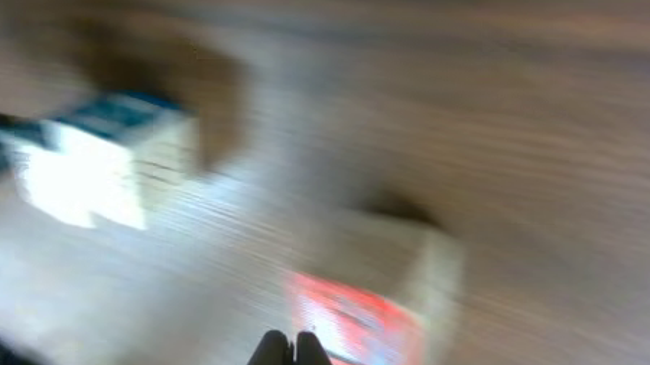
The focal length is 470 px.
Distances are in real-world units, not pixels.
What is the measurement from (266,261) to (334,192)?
1.83 inches

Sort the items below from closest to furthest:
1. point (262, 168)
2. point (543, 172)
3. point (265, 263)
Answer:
point (543, 172), point (262, 168), point (265, 263)

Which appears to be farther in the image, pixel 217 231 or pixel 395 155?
pixel 217 231

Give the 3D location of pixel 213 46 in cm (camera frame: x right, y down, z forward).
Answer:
(-3.3, -3.9, 13.4)

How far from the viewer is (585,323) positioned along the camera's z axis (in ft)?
0.38

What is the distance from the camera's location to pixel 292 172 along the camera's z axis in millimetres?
141

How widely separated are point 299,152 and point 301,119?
1.1 cm

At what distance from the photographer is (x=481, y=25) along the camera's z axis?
97 mm

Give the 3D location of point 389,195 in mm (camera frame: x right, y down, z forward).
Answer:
(17, 3, 128)

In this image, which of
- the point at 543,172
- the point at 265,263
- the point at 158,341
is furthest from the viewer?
the point at 158,341

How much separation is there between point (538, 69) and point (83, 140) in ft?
0.41

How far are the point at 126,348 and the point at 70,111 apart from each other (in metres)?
0.18

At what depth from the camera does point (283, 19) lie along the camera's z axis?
118mm

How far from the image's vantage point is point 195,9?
5.14 inches

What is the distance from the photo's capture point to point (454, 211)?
12.0cm

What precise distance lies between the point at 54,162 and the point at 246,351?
0.11 meters

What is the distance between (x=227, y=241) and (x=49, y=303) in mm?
219

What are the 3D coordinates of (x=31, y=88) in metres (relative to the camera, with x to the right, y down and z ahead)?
(-0.129, -0.041, 0.195)

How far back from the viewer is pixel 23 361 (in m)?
0.43

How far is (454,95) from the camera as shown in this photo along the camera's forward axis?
106 mm

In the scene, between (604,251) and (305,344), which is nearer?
(305,344)

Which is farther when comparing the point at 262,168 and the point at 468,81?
the point at 262,168

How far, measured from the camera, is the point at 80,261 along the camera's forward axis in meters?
0.25
